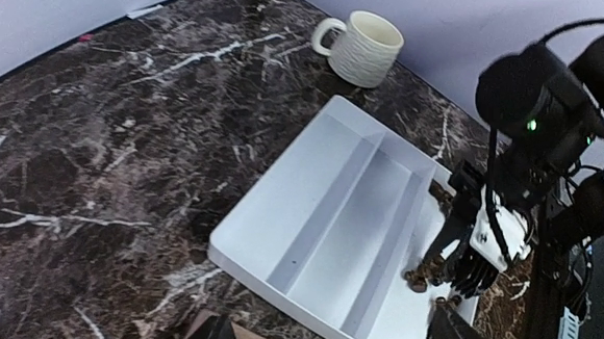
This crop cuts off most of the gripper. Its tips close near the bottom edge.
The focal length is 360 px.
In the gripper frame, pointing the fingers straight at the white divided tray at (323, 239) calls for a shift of 0.5 cm to the left and 14.9 cm down.
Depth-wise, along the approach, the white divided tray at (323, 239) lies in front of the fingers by 22.5 cm.
